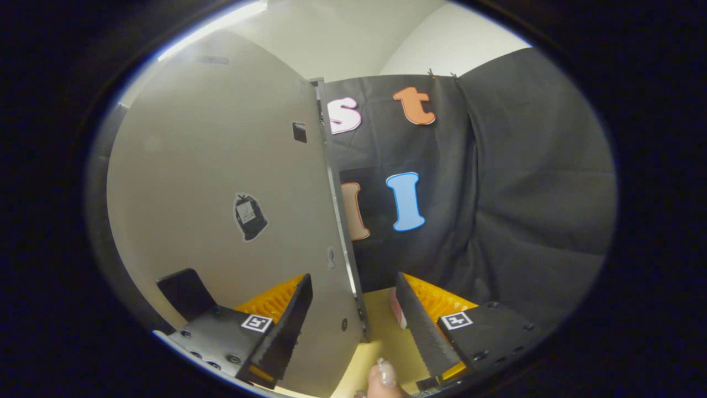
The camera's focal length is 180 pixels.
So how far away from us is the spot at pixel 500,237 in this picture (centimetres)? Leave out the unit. 64.8
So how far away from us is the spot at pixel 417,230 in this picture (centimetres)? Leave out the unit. 82.7
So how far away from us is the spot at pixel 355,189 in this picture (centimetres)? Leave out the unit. 79.1
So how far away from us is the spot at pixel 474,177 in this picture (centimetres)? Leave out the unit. 73.7
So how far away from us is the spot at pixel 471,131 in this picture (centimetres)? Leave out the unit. 68.3
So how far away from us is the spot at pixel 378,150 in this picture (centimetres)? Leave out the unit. 76.8
